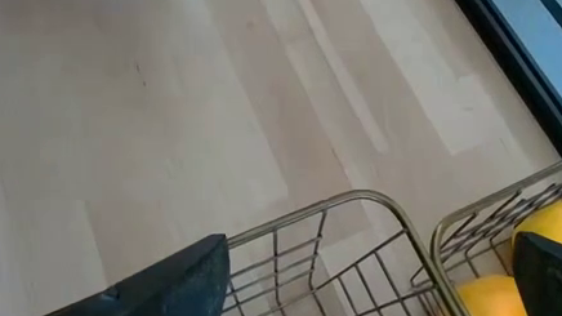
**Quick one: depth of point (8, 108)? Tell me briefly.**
Around 34.4 cm.

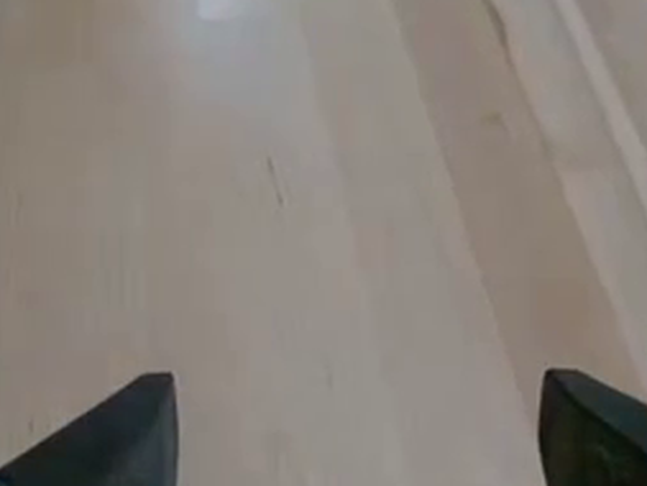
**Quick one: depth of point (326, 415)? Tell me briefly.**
Around 29.4 cm.

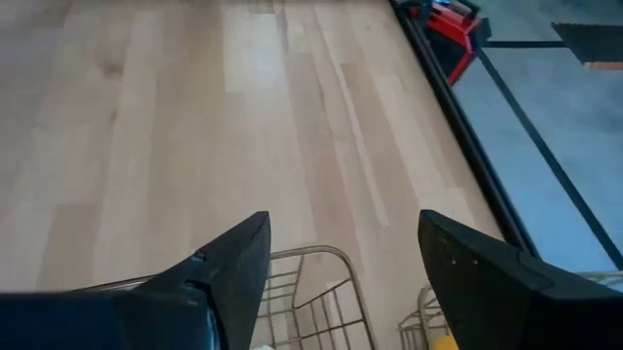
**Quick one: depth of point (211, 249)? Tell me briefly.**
Around 7.6 cm.

